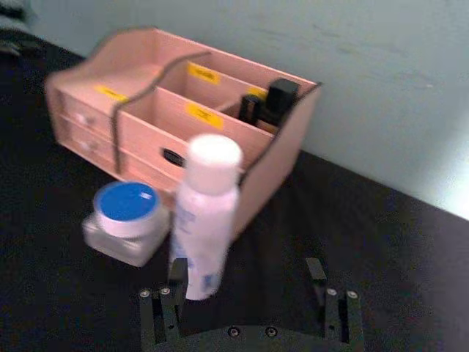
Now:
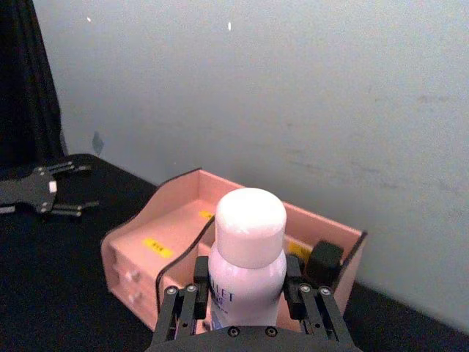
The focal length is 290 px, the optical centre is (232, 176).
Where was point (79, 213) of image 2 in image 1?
[16, 53]
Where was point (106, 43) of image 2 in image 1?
out of view
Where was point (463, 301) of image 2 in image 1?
[390, 160]
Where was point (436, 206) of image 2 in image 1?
[384, 69]
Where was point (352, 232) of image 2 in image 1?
[307, 82]
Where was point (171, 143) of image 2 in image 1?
[120, 11]
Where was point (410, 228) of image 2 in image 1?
[358, 94]
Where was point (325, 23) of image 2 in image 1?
out of view
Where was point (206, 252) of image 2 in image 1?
[164, 94]
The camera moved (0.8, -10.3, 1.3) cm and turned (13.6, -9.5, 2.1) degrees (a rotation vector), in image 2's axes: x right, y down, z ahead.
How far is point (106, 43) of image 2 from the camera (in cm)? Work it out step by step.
Same point in image 1: out of view, so can't triangulate
Estimated depth ≈ 68.2 cm
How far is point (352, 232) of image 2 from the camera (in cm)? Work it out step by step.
Same point in image 1: (307, 82)
Lens distortion: small
Corrected for the turn = (307, 82) rotated by (-13.6, 9.5, -2.1) degrees = (354, 147)
Parallax in y = 147 − 232 = -85 px
Pixels from centre = 147 − 176 = -29 px
Depth = (focal length × move down − pixels from centre × move ahead) / parallax = (290 × (-10.3) − (-29) × 1.3) / (-85) = (-2987 − (-37.7)) / (-85) = -2949.3 / (-85) = 34.7 cm
